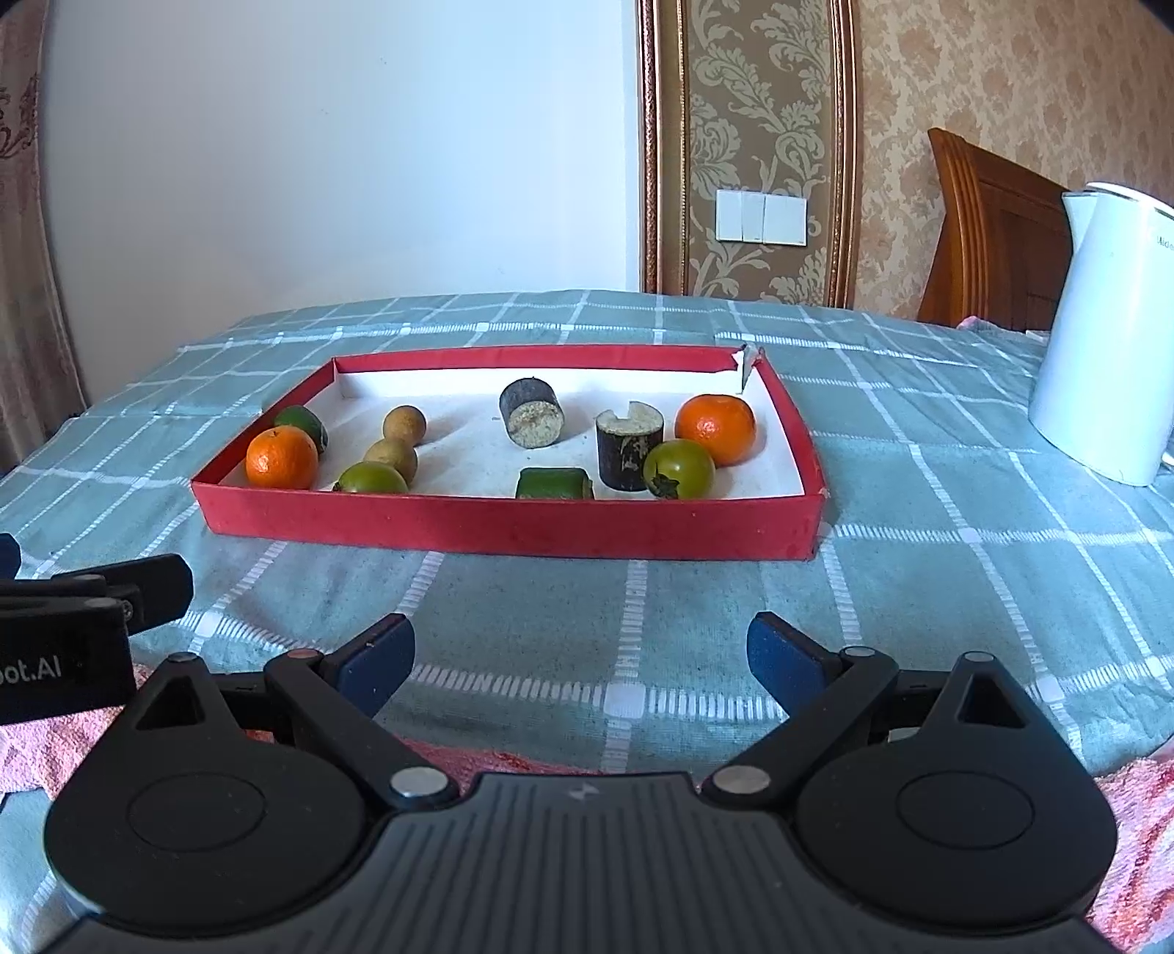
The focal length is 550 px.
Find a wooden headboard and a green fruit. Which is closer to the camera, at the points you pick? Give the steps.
Wooden headboard: pixel (1004, 246), depth ≈ 81.4 cm
Green fruit: pixel (679, 468), depth ≈ 25.0 cm
Comparison: 25.0 < 81.4
Closer to the camera: green fruit
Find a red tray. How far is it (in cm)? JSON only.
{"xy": [768, 525], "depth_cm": 21.9}
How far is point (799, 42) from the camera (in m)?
0.654
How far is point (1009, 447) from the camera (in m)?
0.322
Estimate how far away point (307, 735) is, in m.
0.067
